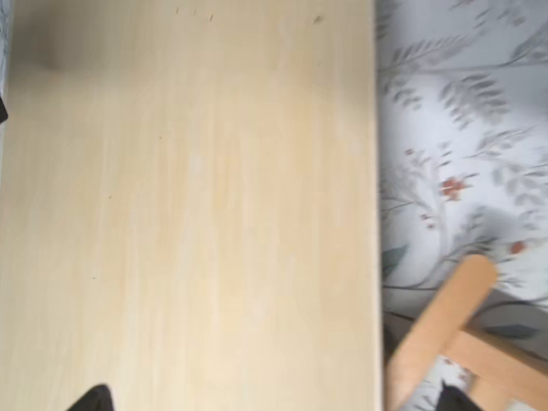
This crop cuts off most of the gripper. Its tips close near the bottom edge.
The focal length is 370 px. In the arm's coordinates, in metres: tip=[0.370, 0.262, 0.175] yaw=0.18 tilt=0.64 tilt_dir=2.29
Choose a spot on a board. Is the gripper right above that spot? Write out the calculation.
Board: at (186, 251)
Where the gripper would land: (358, 312)
Gap right in the picture ≈ -0.111 m
Gap up in the picture ≈ 0.029 m
Picture right, in the arm's axes = (cos(yaw), sin(yaw)) = (cos(0.18), sin(0.18)) = (0.984, 0.179)
Picture up, in the arm's axes = (-sin(yaw), cos(yaw)) = (-0.179, 0.984)
Move = gap right · picture right + gap up · picture up = -0.111 · (0.984, 0.179) + 0.029 · (-0.179, 0.984) = (-0.114, 0.009) m
New position = tip + move = (0.370, 0.262) + (-0.114, 0.009) = (0.256, 0.271) m
Length of the move = √((-0.114)² + 0.009²) = 0.114 m
Lined up (within 0.02 m)? 0.114 ≥ 0.02, so no
